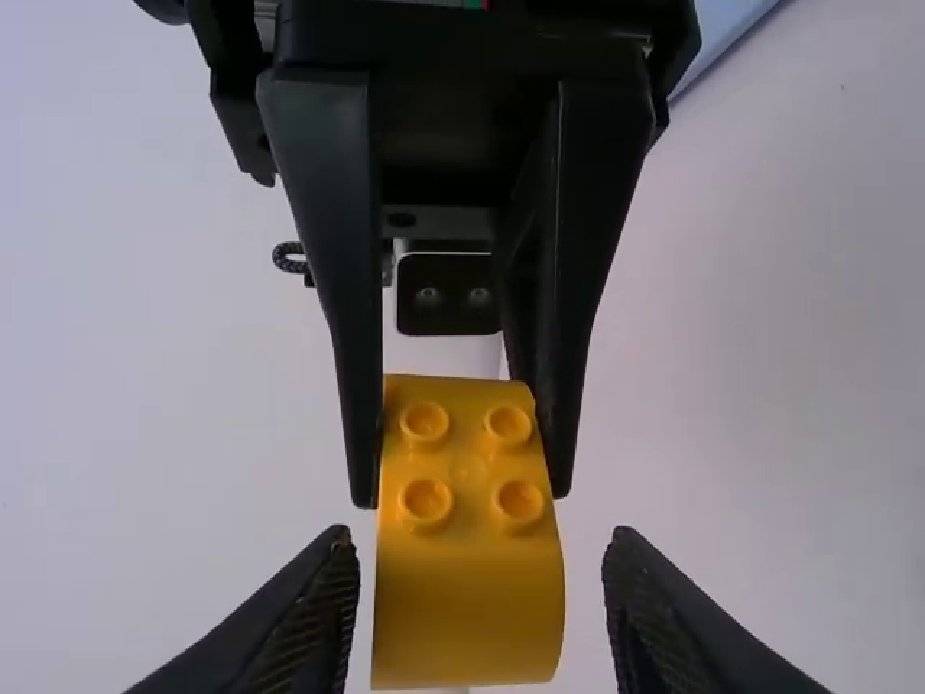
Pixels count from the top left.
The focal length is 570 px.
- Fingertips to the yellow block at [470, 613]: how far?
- 0.009 metres away.
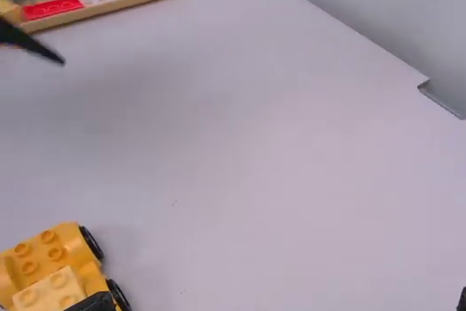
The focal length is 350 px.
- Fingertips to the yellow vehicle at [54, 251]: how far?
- 0.203 metres away.
